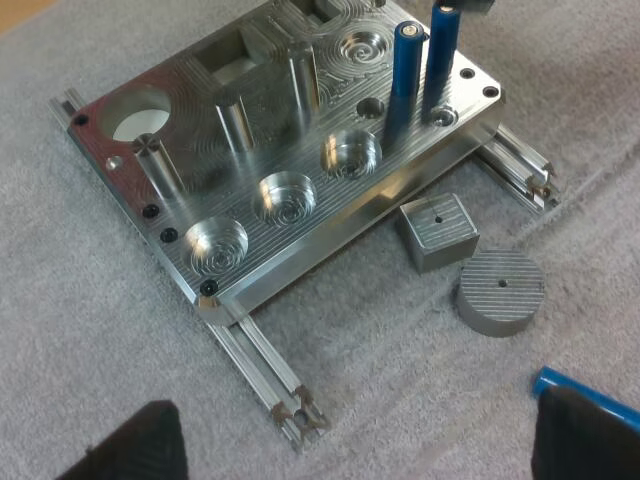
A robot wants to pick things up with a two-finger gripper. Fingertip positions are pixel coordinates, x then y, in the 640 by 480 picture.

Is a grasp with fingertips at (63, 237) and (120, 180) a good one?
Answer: No

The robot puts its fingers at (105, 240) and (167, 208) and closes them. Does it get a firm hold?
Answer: No

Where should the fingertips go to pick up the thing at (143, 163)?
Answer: [[132, 189], [191, 160]]

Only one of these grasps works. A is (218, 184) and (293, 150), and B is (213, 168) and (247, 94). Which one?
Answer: B

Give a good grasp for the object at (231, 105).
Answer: [[209, 139], [265, 122]]

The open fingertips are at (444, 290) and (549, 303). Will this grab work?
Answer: Yes

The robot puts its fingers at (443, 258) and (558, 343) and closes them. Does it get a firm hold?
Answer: No

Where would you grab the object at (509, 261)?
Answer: [[443, 277], [552, 320]]

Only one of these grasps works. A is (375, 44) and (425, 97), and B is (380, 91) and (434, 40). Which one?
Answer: A

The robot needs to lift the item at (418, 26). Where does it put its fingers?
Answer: [[389, 34], [422, 101]]

